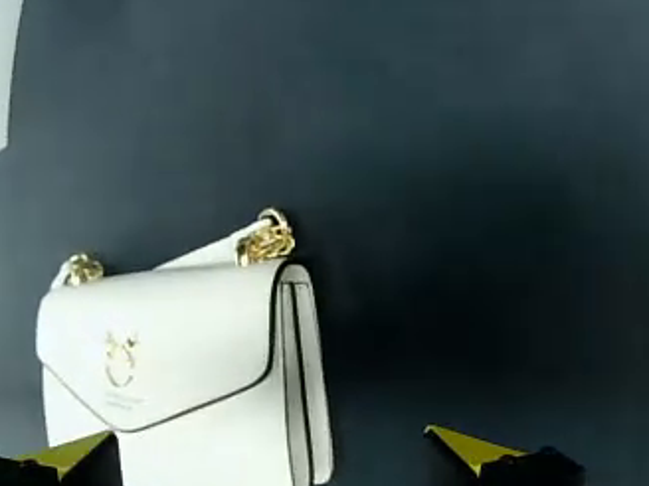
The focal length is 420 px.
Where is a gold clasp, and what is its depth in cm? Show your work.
Position in the image: (272, 240)
Opposite edges: (241, 240), (291, 229)
Size in the image = sqrt((291 - 241)**2 + (240 - 229)**2) = 51 px
Real size ~ 2.8 cm
Depth = focal length * real size / size in the image = 420 * 2.8 / 51 = 23.1 cm
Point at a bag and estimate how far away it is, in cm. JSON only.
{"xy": [192, 358], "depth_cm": 20.2}
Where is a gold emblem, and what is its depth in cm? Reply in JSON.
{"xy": [121, 362], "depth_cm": 22.7}
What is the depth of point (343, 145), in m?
0.220
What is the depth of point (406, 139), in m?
0.203
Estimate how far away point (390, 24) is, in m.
0.201
